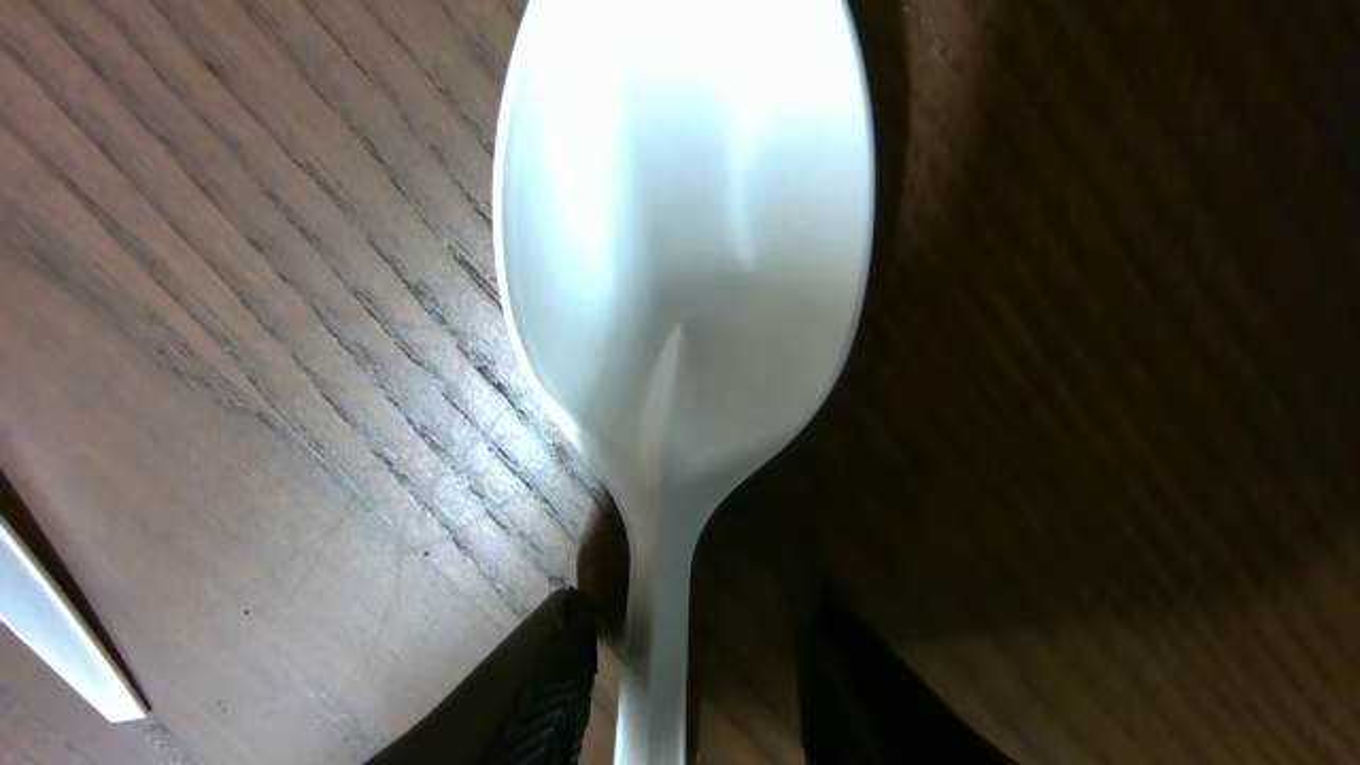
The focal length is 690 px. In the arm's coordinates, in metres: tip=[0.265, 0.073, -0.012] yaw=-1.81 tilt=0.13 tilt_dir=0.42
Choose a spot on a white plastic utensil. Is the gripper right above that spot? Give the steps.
White plastic utensil: pixel (687, 128)
Where the gripper would land: (679, 628)
Error right in the picture ≈ 0.000 m
Error up in the picture ≈ 0.064 m
Picture right, in the arm's axes = (cos(yaw), sin(yaw)) = (cos(-1.81), sin(-1.81)) = (-0.237, -0.972)
Picture up, in the arm's axes = (-sin(yaw), cos(yaw)) = (0.972, -0.237)
Move = error right * picture right + error up * picture up = 0.000 * (-0.237, -0.972) + 0.064 * (0.972, -0.237) = (0.062, -0.015) m
Goal = tip + move = (0.265, 0.073) + (0.062, -0.015) = (0.327, 0.058) m
Distance to move = sqrt(0.062^2 + (-0.015)^2) = 0.064 m
Lined up (within 0.02 m)? 0.064 >= 0.02, so no
